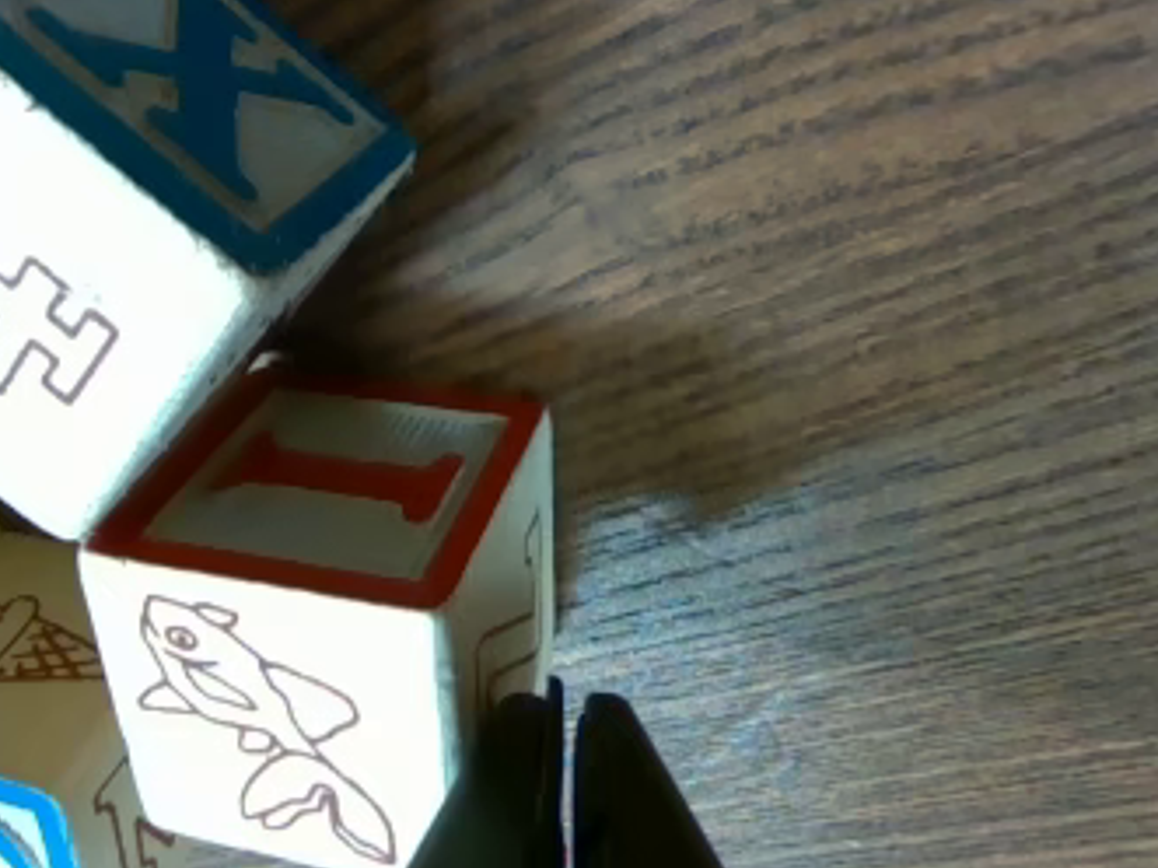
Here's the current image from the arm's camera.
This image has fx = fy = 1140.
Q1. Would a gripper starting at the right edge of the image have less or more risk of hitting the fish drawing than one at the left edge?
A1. Less.

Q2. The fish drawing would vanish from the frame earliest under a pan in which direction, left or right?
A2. Right.

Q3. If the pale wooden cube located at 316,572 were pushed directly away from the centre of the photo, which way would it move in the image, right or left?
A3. Left.

